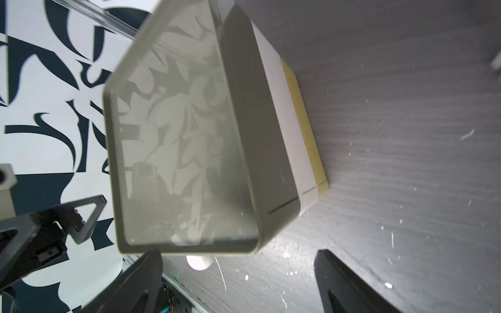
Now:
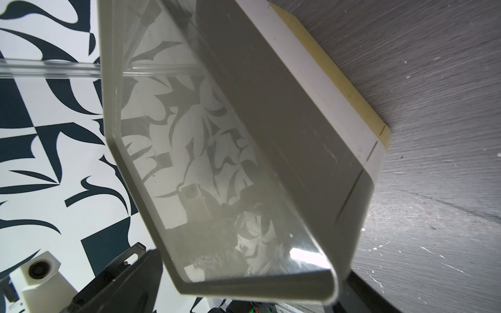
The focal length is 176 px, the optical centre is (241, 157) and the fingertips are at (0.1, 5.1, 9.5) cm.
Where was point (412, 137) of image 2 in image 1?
[340, 196]
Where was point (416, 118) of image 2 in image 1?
[346, 184]
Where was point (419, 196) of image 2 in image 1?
[331, 240]
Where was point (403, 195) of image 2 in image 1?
[322, 236]
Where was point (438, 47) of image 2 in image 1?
[370, 143]
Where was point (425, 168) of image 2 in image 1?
[341, 222]
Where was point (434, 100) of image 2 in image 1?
[359, 176]
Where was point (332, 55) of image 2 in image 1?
[310, 116]
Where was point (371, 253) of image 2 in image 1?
[288, 277]
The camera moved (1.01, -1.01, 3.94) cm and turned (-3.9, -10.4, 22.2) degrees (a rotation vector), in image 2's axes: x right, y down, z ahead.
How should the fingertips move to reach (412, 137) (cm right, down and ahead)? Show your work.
Same point in image 1: (340, 196)
Lens distortion: small, but non-square pixels can throw off triangulation
Depth by eye ≈ 19.2 cm
Right of the camera ≈ 18.8 cm
Down from the camera ≈ -2.1 cm
Offset = (right, down, depth) − fingertips = (18.8, -2.1, 19.2) − (0.1, 5.1, 9.5) = (18.7, -7.2, 9.7) cm
Is that point where the fingertips would close? no
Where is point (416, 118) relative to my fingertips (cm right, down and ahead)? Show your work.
Same point in image 1: (346, 184)
Lens distortion: small, but non-square pixels can throw off triangulation
Depth by eye ≈ 18.5 cm
Right of the camera ≈ 18.5 cm
Down from the camera ≈ -3.9 cm
Offset = (right, down, depth) − fingertips = (18.5, -3.9, 18.5) − (0.1, 5.1, 9.5) = (18.4, -9.0, 9.0) cm
Is that point where the fingertips would close? no
